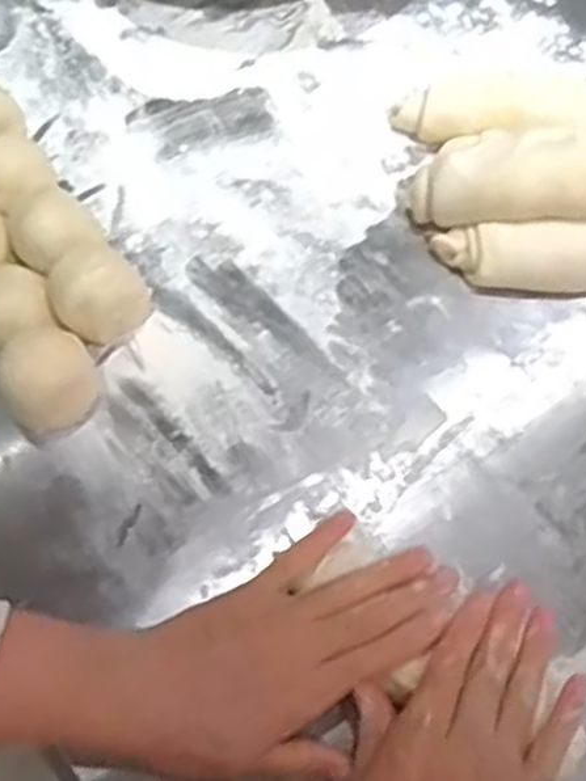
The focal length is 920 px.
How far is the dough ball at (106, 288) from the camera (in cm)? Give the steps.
Endpoints: (60, 257), (134, 331)
Real size ≈ 6.4 cm
Size in pixels = sqrt((134 - 60)^2 + (331 - 257)^2) = 105 px
Distance = focal length * real size / size in pixels = 920 * 6.4 / 105 = 56.1 cm
